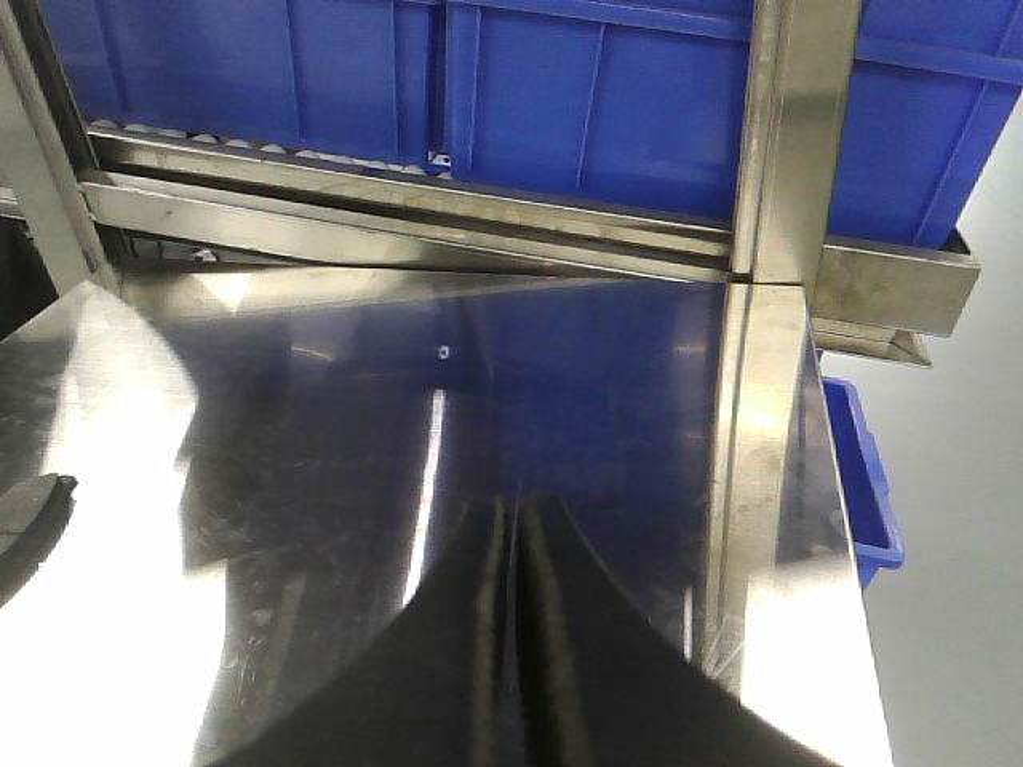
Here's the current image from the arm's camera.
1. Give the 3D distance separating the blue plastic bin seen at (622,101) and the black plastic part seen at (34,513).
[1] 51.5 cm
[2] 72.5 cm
1
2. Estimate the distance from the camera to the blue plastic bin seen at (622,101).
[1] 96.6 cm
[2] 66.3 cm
2
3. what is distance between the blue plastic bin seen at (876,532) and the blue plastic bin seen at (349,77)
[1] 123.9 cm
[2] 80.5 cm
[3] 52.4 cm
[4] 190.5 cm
2
